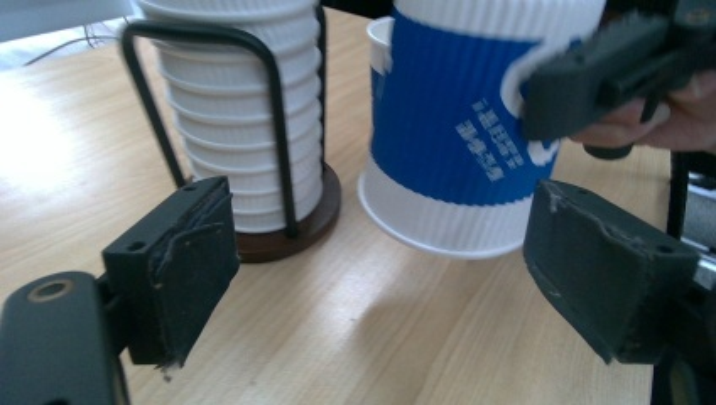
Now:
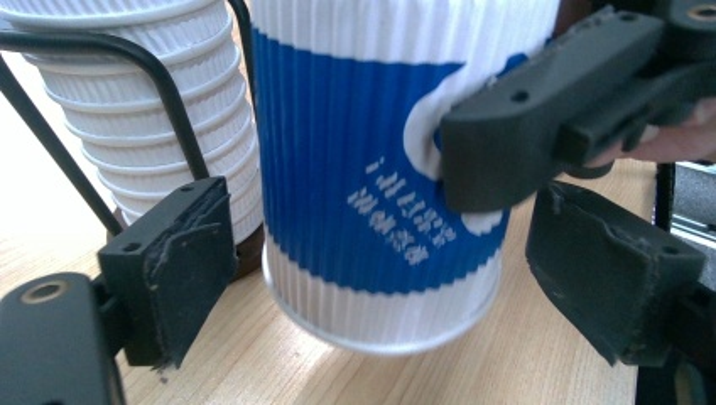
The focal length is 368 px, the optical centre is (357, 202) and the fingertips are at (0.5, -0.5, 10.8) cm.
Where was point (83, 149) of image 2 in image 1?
[179, 125]
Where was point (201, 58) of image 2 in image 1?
[298, 54]
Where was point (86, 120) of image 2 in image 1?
[195, 100]
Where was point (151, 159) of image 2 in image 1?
[242, 137]
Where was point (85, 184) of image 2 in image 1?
[168, 154]
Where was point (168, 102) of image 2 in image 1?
[272, 87]
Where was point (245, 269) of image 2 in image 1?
[300, 245]
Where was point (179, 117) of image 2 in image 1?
[278, 101]
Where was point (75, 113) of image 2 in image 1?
[185, 93]
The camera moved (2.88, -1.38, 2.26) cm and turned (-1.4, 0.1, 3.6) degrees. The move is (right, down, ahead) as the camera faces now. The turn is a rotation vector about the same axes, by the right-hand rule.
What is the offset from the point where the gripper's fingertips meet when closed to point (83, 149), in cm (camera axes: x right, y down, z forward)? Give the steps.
In image 1: (179, 125)
Lens distortion: small
With the camera's turn undone = (179, 125) rotated by (1.4, -0.1, -3.6) degrees = (173, 127)
Disparity in x = 173 - 83 = 90 px
Pixels from centre = 173 - 357 = -184 px
Depth = (focal length · move right - pixels from centre · move ahead) / disparity = (368 · 2.88 - (-184) · 2.26) / 90 = (1059.84 - (-415.84)) / 90 = 1475.68 / 90 = 16.4 cm
Right of the camera ≈ -12.4 cm
Down from the camera ≈ -2.4 cm
From the fingertips = (right, down, depth) - fingertips = (-12.4, -2.4, 16.4) - (0.5, -0.5, 10.8) = (-12.9, -1.9, 5.6) cm
Between the fingers? no
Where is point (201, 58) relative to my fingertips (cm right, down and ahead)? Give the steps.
In image 1: (298, 54)
Lens distortion: small
With the camera's turn undone = (298, 54) rotated by (1.4, -0.1, -3.6) degrees = (287, 47)
Disparity in x = 287 - 201 = 86 px
Pixels from centre = 287 - 357 = -70 px
Depth = (focal length · move right - pixels from centre · move ahead) / disparity = (368 · 2.88 - (-70) · 2.26) / 86 = (1059.84 - (-158.2)) / 86 = 1218.04 / 86 = 14.2 cm
Right of the camera = (x - centre x) · depth / focal length = (201 - 357) · 14.2 / 368 = -6.0 cm
Down from the camera = (y - centre y) · depth / focal length = (58 - 202) · 14.2 / 368 = -5.6 cm
From the fingertips = (right, down, depth) - fingertips = (-6.0, -5.6, 14.2) - (0.5, -0.5, 10.8) = (-6.5, -5.1, 3.4) cm
Between the fingers? no
